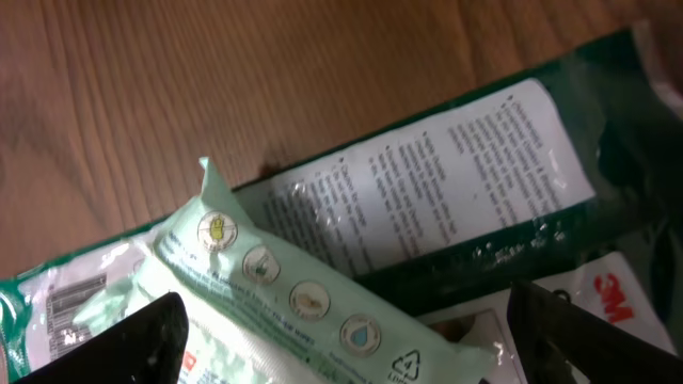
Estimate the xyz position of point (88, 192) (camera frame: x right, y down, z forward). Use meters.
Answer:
(-0.124, 0.001, 0.169)

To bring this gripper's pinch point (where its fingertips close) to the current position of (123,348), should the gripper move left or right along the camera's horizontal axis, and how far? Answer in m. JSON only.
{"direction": "left", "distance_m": 0.044}

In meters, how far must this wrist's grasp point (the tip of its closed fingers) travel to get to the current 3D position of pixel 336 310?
0.01

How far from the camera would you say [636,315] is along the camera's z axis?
0.371ft

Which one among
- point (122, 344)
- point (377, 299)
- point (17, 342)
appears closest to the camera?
point (122, 344)

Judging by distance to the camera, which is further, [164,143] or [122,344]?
[164,143]

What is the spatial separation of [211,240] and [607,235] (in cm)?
13.3

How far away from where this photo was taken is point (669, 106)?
127 millimetres

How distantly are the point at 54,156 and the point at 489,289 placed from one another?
0.693ft

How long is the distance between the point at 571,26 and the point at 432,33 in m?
0.06

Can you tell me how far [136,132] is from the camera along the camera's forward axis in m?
0.17

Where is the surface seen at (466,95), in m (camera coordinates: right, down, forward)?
(0.052, -0.039, 0.141)

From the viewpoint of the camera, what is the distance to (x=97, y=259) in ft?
0.50

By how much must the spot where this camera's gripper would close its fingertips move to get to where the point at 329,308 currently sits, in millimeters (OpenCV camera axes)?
(-3, 2, 12)

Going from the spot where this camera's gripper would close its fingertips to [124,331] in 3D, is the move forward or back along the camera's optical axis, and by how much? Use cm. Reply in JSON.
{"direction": "back", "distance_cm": 2.2}

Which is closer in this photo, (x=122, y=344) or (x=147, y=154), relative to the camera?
(x=122, y=344)

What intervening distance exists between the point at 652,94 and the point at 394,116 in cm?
9.5

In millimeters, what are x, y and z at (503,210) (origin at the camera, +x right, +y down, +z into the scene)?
(59, 7, 123)

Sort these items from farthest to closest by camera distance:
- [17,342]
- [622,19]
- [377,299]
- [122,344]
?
[17,342] → [622,19] → [377,299] → [122,344]

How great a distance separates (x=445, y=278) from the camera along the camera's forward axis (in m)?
0.12

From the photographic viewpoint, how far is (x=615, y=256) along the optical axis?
116mm

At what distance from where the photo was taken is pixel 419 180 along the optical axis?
131 mm

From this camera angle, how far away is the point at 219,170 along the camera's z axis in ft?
0.52

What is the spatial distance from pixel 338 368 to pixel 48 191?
17.1 centimetres

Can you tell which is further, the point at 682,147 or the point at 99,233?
the point at 99,233

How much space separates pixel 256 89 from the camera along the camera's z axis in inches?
6.28

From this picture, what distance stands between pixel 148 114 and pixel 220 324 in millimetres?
114
